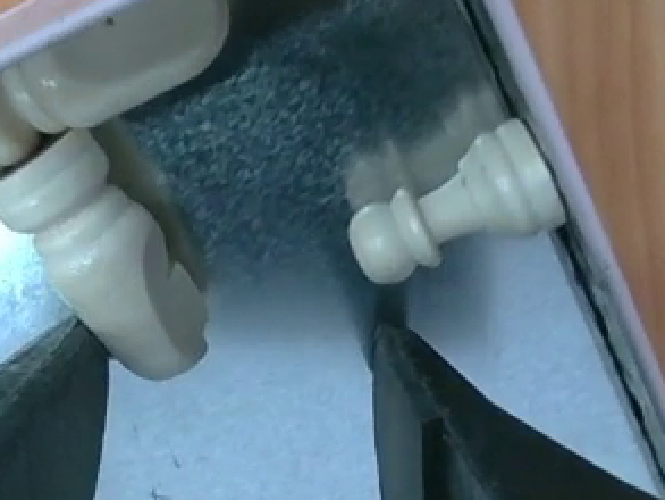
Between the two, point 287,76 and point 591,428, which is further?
point 591,428

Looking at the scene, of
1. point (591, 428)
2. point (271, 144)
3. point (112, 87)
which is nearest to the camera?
point (112, 87)

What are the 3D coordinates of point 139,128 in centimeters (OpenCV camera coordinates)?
(-2.8, -1.7, 13.8)

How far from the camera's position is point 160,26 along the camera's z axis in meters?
0.11

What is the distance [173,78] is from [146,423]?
6.5 centimetres

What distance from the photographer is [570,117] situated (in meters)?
0.14

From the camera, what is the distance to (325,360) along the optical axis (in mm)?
155

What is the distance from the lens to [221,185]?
0.467ft

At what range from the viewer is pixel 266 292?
0.493 feet

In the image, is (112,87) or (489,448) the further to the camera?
(112,87)

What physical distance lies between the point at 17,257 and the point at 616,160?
9.1 centimetres

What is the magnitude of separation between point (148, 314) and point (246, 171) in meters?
0.03

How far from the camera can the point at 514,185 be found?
4.90 inches

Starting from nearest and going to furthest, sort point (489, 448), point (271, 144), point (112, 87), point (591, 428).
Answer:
point (489, 448) < point (112, 87) < point (271, 144) < point (591, 428)

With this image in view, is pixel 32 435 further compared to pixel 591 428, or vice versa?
pixel 591 428

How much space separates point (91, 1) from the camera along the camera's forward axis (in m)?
0.09

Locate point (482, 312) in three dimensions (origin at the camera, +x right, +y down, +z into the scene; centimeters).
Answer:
(2.3, 1.0, 15.3)

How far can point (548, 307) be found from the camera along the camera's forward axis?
0.502ft

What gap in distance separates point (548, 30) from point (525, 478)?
2.86 inches

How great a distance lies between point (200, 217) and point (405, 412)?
4.8 cm

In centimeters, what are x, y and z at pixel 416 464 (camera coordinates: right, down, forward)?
(0.9, 2.3, 10.5)

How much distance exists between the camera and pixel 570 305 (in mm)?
153

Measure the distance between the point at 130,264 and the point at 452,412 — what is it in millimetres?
48
